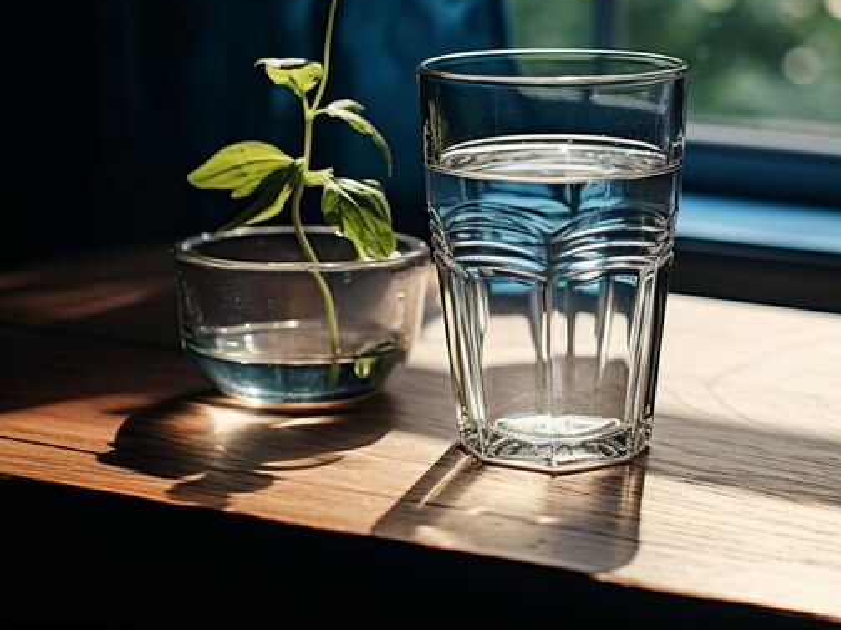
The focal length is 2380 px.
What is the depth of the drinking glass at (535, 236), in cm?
74.0
